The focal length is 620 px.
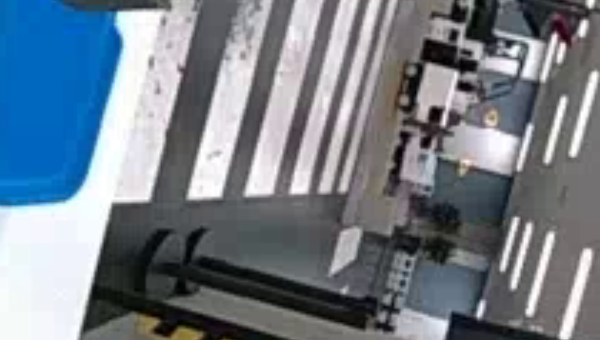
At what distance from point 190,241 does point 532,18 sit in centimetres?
540.5

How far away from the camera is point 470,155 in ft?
42.112

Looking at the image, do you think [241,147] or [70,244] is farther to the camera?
[241,147]

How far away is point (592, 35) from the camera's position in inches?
359.56

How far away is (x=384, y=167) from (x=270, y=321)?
485.6 cm

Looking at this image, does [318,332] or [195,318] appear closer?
[195,318]

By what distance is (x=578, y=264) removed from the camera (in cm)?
637.7

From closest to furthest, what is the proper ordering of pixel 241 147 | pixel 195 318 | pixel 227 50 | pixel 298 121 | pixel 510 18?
pixel 195 318, pixel 227 50, pixel 241 147, pixel 298 121, pixel 510 18

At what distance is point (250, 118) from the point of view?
10.520ft

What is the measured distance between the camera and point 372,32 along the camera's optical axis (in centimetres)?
564.5

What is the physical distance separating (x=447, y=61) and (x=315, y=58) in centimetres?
590.2

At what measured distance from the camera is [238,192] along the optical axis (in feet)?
10.998

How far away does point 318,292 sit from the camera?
2565 mm

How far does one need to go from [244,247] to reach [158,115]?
1.519m

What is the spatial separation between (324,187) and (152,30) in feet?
15.849

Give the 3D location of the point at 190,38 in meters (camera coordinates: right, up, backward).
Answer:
(-0.392, 0.482, -2.377)

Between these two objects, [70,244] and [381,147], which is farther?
[381,147]

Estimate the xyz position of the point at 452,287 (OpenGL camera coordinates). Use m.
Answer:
(3.311, -2.540, -12.993)

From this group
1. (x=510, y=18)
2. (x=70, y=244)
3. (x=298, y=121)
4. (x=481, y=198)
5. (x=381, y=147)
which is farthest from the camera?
(x=481, y=198)

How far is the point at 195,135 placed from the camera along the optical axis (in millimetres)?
2652

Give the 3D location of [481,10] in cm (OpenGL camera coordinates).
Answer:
(293.5, 259.4, -975.9)

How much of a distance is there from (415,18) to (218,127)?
200.91 inches

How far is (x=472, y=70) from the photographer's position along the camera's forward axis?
33.149 ft
